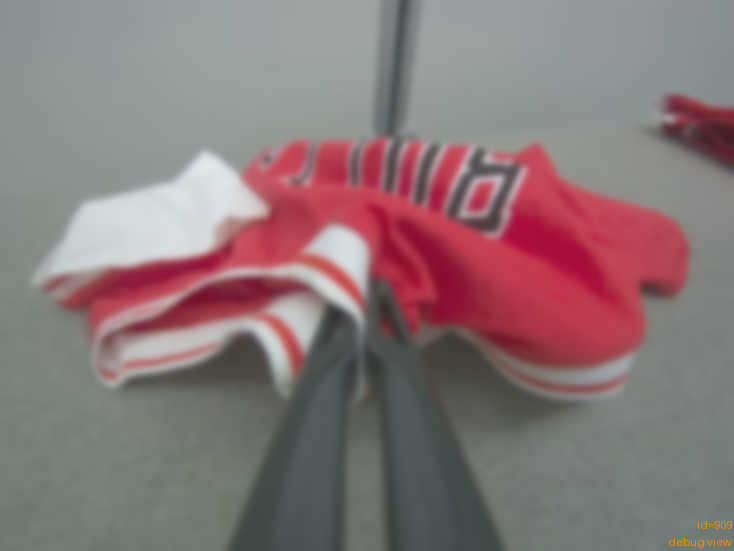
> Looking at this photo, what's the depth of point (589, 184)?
327 mm
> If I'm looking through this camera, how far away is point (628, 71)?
690 mm
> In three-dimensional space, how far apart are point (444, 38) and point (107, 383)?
624 mm
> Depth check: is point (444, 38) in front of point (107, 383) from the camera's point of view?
No
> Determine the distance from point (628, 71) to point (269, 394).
881 mm
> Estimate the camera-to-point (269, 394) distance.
175 mm
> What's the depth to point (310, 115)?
591 mm
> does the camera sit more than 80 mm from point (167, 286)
Yes
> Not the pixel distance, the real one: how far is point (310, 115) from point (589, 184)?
428 mm
